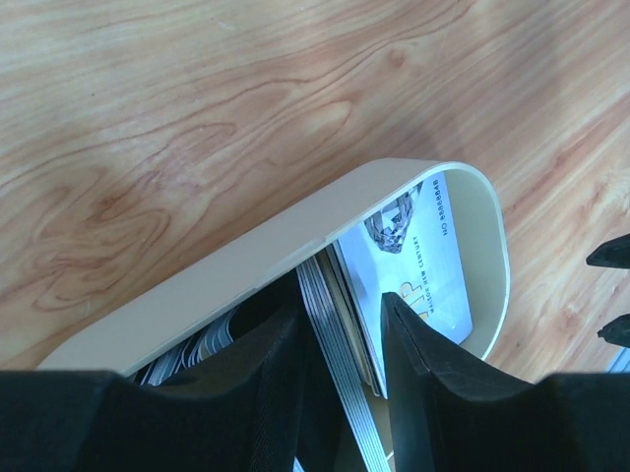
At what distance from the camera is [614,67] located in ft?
0.939

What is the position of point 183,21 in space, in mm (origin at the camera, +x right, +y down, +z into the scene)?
(-40, -66, 134)

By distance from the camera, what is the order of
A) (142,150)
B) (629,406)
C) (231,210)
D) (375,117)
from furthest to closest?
1. (375,117)
2. (231,210)
3. (142,150)
4. (629,406)

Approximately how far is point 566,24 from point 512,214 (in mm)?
118

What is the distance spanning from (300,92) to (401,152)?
5.8cm

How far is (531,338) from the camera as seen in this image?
0.991 feet

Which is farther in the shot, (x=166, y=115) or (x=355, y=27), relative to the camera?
(x=355, y=27)

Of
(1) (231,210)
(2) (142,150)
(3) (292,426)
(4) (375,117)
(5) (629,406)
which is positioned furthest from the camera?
(4) (375,117)

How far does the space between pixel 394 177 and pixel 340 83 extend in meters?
0.046

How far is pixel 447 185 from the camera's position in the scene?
168 millimetres

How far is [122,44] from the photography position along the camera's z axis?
0.127 meters

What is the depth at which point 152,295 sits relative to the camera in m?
0.140

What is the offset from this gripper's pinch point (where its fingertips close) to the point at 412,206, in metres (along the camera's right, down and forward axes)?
(0.028, -0.031, 0.010)

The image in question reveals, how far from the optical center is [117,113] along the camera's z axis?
0.426 feet

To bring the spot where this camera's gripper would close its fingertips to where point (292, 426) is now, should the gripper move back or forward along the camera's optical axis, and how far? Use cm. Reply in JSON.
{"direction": "back", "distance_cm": 3.6}

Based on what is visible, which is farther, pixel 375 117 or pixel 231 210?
pixel 375 117

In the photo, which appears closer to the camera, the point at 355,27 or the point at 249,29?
the point at 249,29

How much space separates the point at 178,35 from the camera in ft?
0.439

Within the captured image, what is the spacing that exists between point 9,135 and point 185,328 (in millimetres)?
70

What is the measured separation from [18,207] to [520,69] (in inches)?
9.40

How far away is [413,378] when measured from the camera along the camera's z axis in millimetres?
68

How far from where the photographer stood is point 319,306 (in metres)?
0.146

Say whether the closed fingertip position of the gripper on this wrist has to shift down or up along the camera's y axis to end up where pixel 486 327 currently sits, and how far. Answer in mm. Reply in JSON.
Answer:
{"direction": "down", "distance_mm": 23}

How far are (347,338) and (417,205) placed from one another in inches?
2.23

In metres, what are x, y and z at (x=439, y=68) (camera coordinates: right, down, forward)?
(0.058, -0.078, 0.195)

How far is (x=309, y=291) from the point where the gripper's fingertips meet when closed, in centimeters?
1.3

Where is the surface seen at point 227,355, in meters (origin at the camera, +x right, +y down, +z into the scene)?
(-0.017, 0.023, 0.084)
